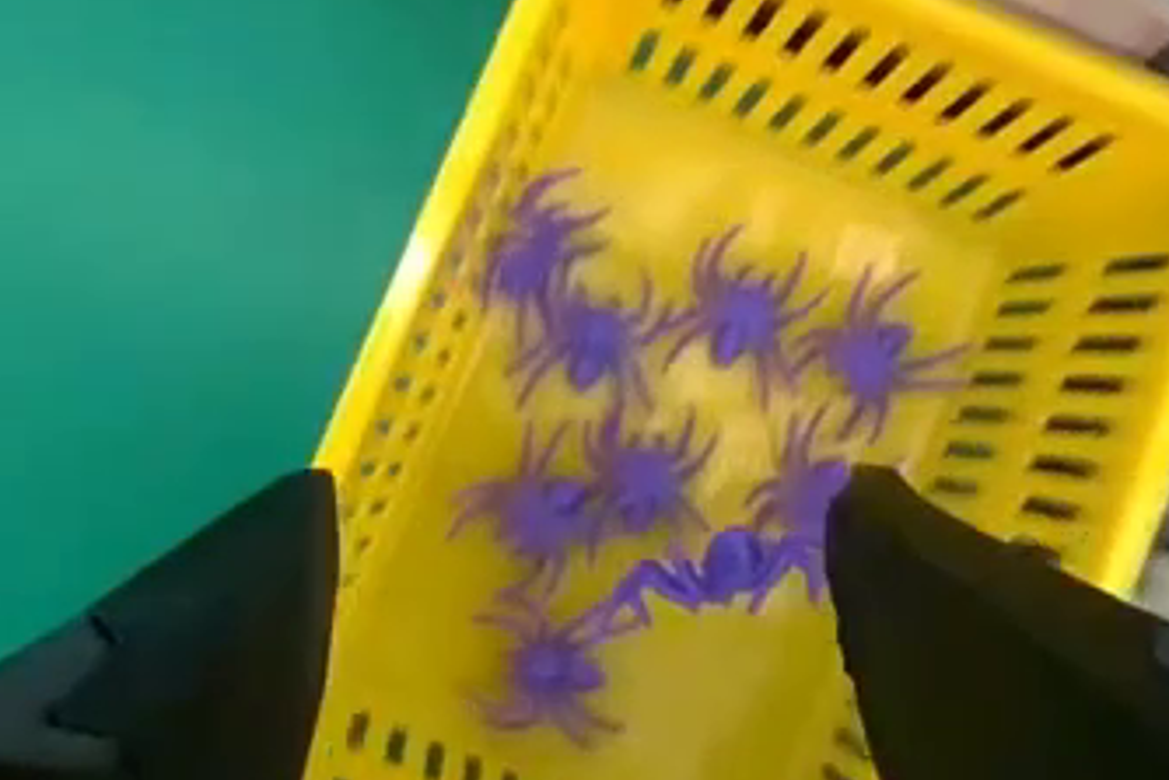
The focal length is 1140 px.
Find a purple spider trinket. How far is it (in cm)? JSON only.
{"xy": [547, 239], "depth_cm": 20.6}
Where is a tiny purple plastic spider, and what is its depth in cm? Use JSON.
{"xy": [866, 344], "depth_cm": 21.0}
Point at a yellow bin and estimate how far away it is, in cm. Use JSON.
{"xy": [778, 92], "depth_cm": 19.5}
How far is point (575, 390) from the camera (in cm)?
20.7
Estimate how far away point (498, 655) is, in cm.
20.4
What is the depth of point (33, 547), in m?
0.222
